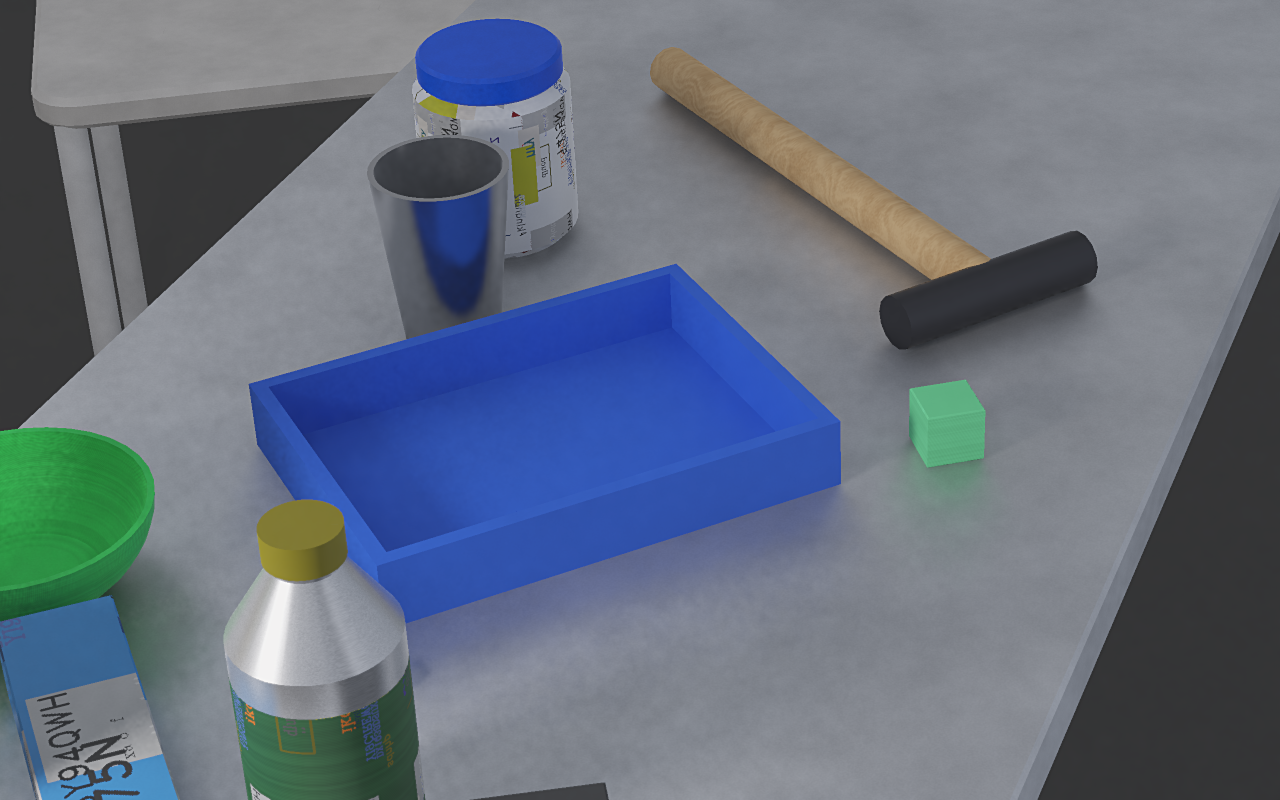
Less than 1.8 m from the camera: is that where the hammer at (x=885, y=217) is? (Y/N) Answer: Y.
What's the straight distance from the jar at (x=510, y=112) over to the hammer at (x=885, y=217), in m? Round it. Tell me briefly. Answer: Roughly 0.2 m.
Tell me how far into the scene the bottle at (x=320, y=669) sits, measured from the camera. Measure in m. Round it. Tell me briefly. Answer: Somewhere near 0.9 m.
